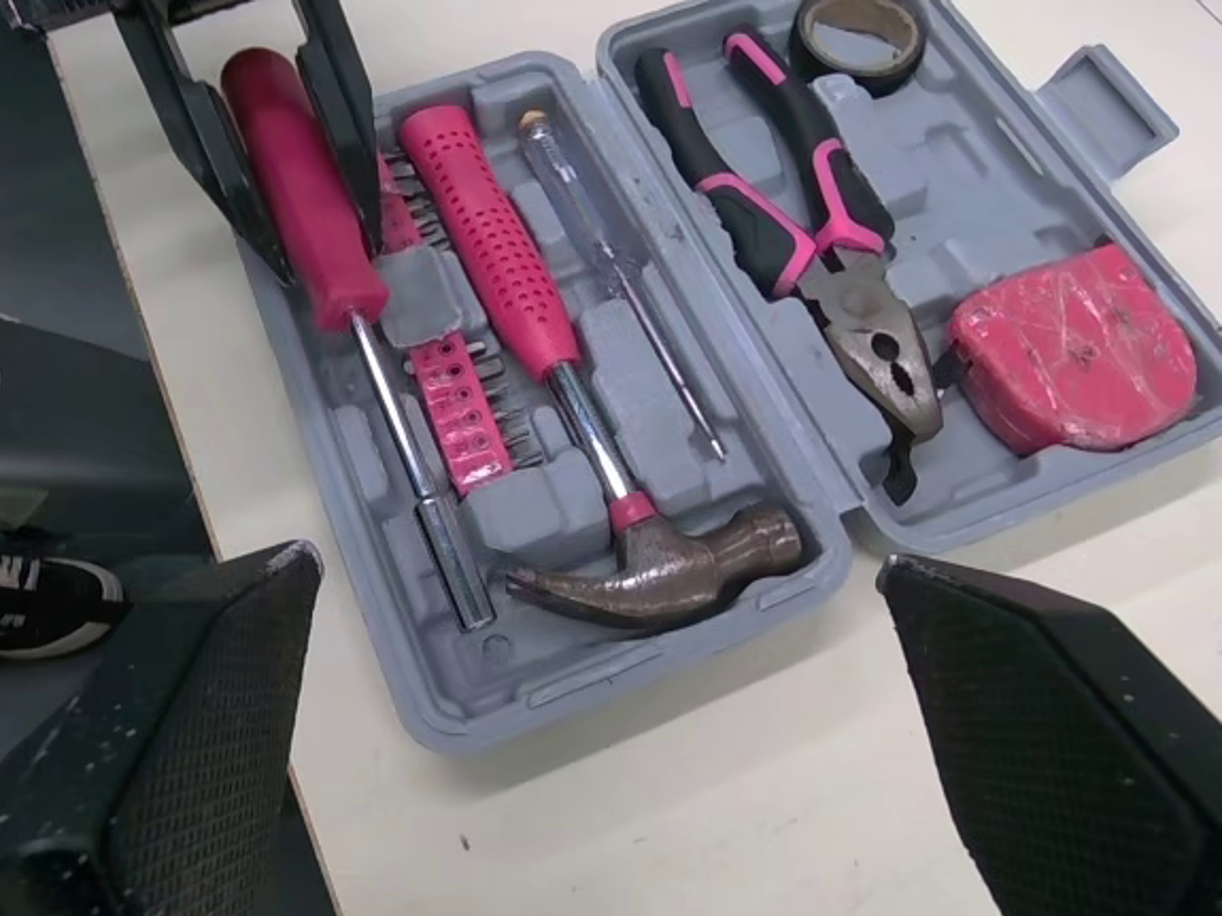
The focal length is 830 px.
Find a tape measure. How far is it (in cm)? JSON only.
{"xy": [1074, 351], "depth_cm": 23.1}
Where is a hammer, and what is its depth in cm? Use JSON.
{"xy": [489, 243], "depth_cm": 24.7}
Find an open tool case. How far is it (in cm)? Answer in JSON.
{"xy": [502, 713], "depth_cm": 19.7}
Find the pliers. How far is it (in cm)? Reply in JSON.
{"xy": [819, 256], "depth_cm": 25.0}
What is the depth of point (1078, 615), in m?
0.073
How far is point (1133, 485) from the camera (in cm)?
23.5
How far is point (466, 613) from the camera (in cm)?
21.7
